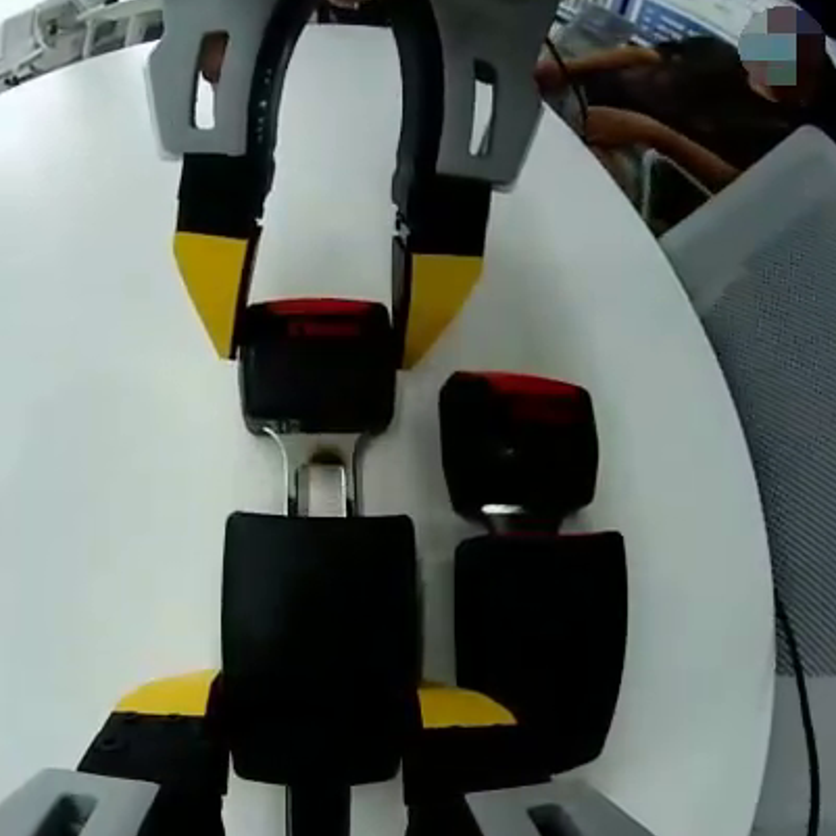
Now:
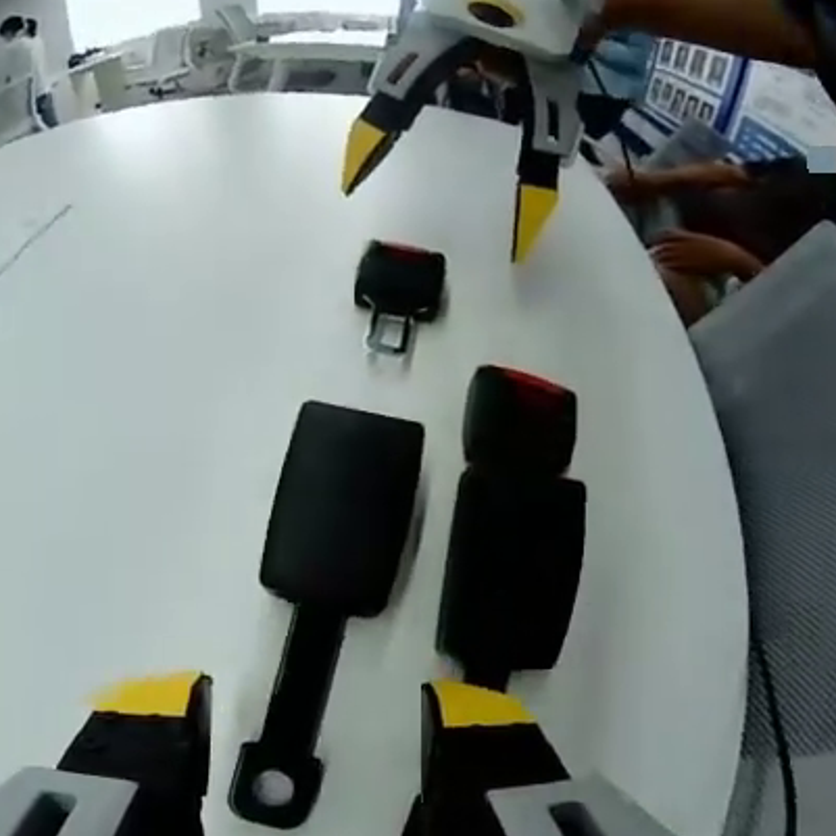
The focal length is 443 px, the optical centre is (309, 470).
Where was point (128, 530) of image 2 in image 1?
[62, 712]
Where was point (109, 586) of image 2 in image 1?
hidden
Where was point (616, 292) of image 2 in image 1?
[574, 211]
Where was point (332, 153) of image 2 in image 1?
hidden
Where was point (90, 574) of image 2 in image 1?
[46, 766]
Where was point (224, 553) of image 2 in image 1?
hidden
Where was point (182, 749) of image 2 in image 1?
on the gripper
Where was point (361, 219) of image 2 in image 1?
hidden
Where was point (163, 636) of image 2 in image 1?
hidden
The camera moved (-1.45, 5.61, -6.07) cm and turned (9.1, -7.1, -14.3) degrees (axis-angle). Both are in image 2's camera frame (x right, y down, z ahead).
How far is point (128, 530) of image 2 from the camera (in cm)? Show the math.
In image 1: (62, 712)
Lens distortion: too large to triangulate
Estimated depth: about 18.1 cm
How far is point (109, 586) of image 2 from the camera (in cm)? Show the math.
In image 1: hidden, so can't triangulate
Estimated depth: about 16.9 cm
